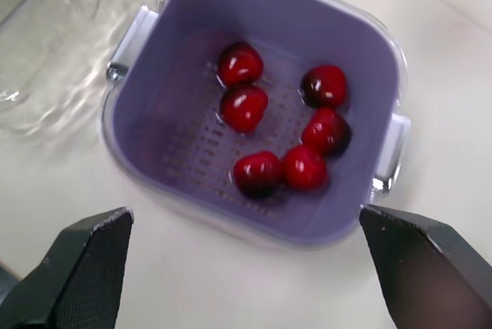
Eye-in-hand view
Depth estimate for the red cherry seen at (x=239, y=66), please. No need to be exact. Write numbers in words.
Nine inches
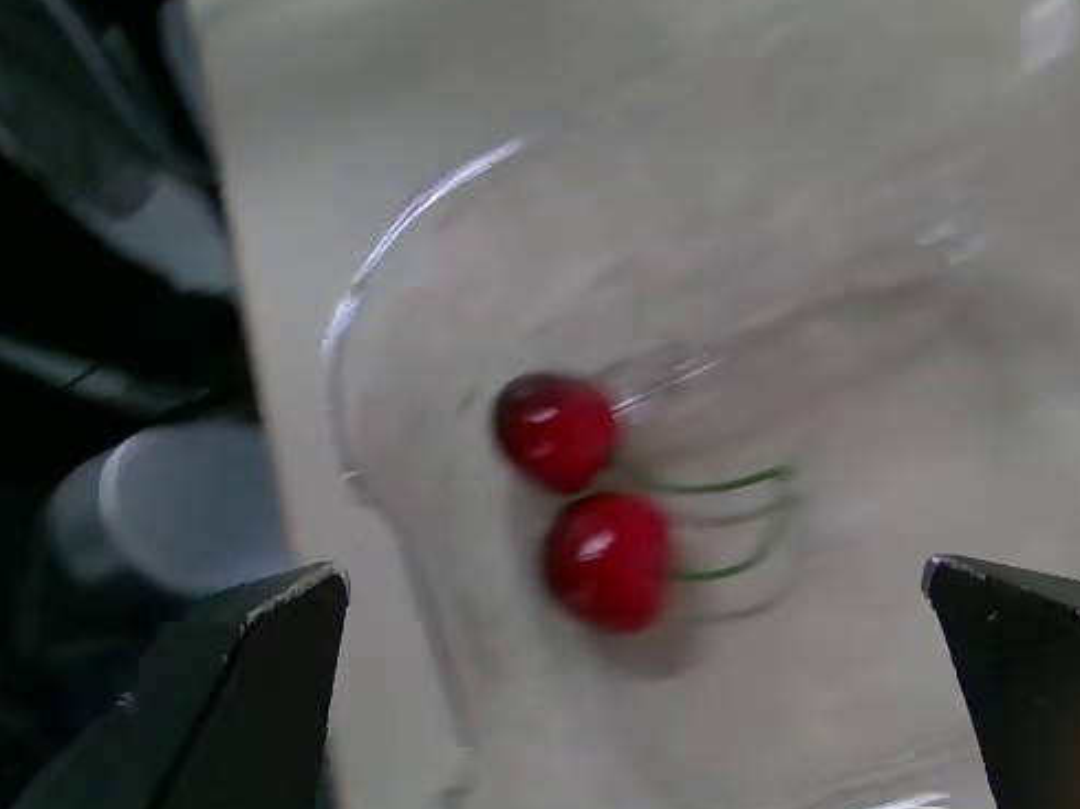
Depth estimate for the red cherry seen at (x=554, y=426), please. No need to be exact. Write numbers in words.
Eight inches
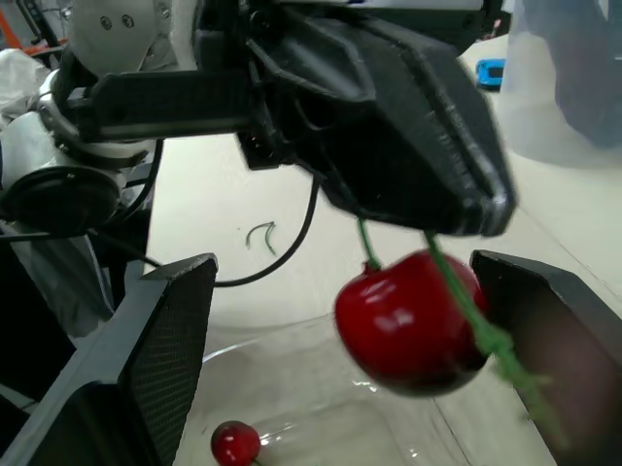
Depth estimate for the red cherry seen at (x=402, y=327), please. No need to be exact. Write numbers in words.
Three inches
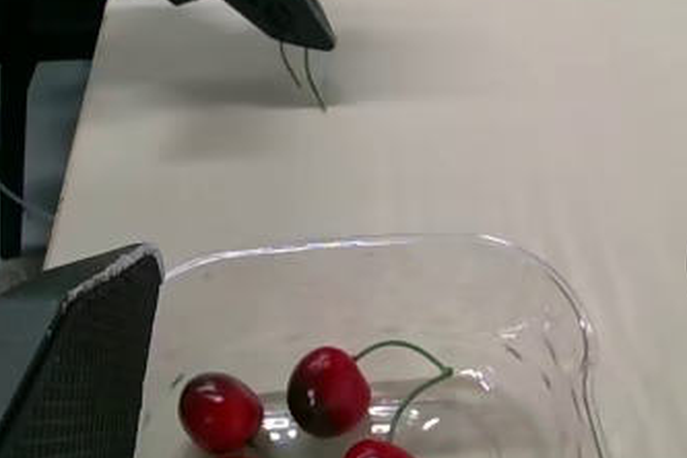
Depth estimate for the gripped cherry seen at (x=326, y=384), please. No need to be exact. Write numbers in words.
Eleven inches
